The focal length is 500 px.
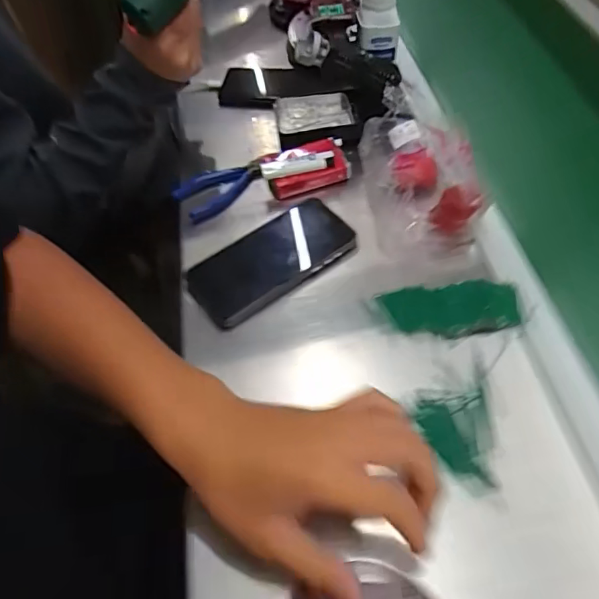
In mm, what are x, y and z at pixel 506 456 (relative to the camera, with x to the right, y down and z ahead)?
(163, 123, 388)

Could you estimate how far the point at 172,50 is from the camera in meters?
0.544

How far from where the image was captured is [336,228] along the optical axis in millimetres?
511

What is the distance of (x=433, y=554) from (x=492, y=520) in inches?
2.08

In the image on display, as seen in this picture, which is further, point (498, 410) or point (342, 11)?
point (342, 11)

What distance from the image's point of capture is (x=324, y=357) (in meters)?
0.447

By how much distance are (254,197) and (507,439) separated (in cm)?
37.6

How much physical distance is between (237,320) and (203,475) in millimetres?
182

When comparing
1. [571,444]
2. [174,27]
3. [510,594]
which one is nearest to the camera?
[510,594]

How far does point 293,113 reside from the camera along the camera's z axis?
0.643 m

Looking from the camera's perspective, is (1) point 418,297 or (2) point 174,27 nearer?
(1) point 418,297

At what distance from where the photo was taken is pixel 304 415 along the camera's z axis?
333 mm

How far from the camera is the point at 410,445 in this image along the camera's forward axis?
30.4 cm

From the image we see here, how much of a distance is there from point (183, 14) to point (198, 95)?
17.9cm

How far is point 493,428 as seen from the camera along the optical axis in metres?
0.399

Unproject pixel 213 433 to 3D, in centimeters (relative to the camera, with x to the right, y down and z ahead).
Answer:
(-5.0, 7.9, 31.4)

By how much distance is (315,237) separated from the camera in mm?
503

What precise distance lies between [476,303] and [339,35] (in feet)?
1.527

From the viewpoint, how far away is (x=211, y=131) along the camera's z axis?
703 mm

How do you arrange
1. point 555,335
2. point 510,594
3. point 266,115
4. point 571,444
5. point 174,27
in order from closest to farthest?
point 510,594, point 571,444, point 555,335, point 174,27, point 266,115

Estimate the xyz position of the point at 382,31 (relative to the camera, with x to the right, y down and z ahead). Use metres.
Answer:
(0.102, -0.329, 0.583)

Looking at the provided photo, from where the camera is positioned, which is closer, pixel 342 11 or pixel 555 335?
pixel 555 335

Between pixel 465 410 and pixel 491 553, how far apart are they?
10.3 cm
